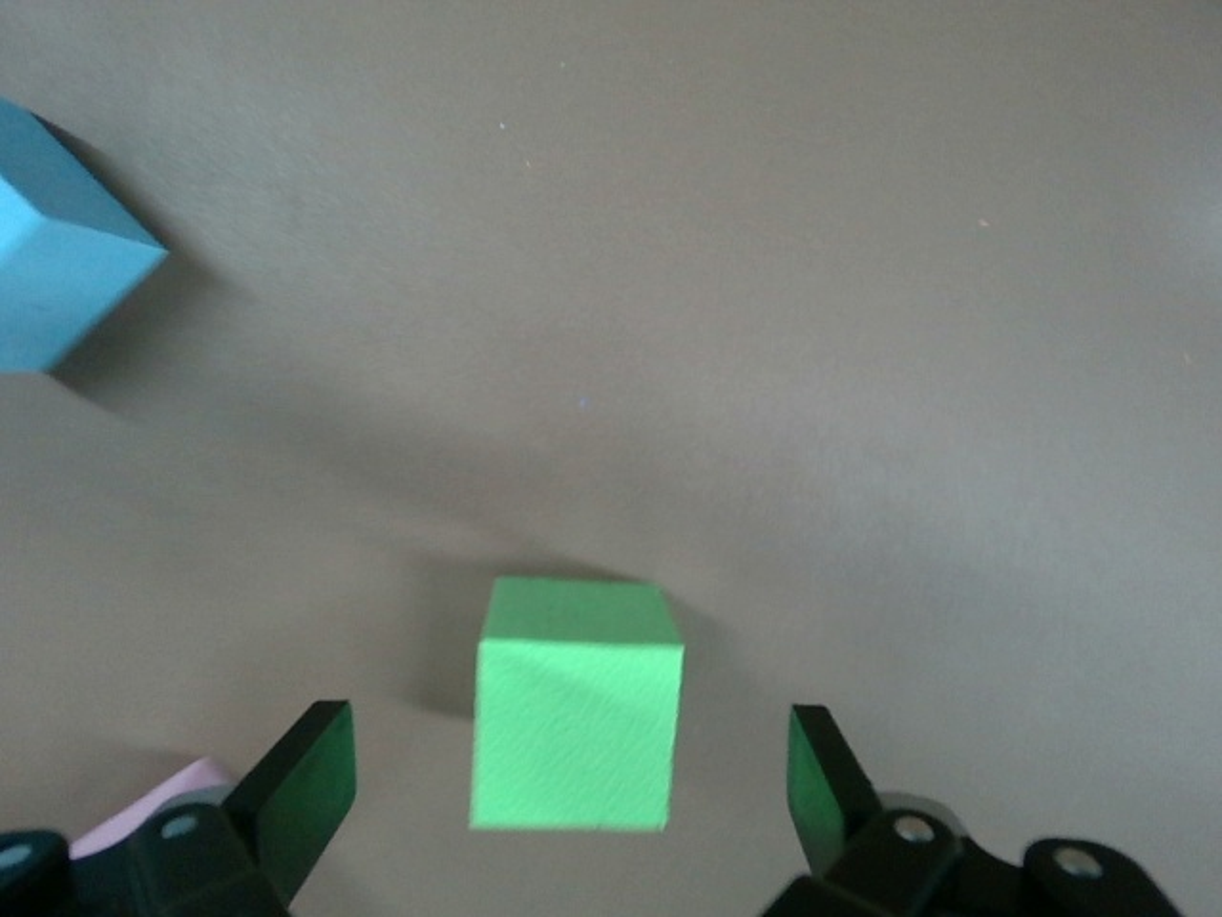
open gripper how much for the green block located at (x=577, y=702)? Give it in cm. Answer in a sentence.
From the image, the width of the green block located at (x=577, y=702) is estimated at 6.0 cm.
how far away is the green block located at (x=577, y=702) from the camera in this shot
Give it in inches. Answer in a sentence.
From the viewpoint of this photo, the green block located at (x=577, y=702) is 8.6 in away.
